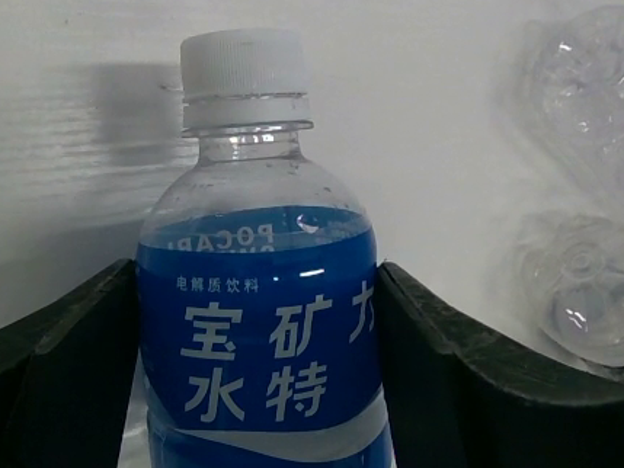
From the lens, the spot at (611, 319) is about 237 millimetres away.
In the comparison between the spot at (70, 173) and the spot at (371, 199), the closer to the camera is the spot at (70, 173).
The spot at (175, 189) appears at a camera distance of 131 millimetres.
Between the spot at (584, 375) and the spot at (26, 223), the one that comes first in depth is the spot at (584, 375).
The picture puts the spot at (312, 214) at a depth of 121 millimetres.
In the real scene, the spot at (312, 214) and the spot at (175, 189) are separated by 34 millimetres, point to point.
